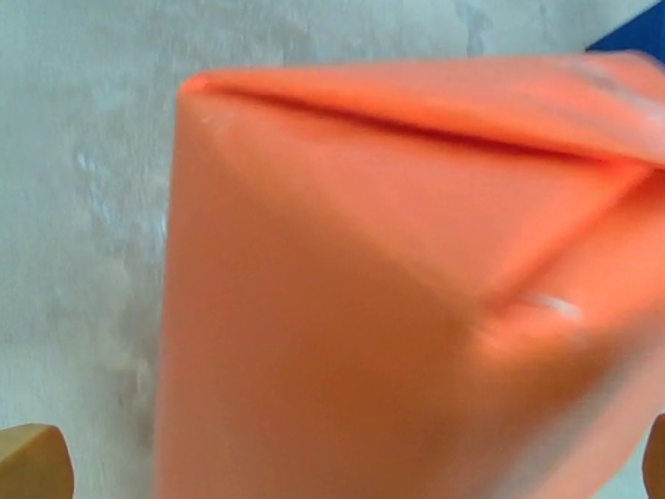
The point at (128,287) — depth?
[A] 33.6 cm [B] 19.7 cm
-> [B] 19.7 cm
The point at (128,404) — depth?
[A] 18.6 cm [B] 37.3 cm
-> [A] 18.6 cm
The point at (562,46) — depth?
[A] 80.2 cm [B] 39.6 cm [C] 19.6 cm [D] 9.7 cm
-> [B] 39.6 cm
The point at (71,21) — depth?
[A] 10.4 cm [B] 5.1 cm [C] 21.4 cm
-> [C] 21.4 cm
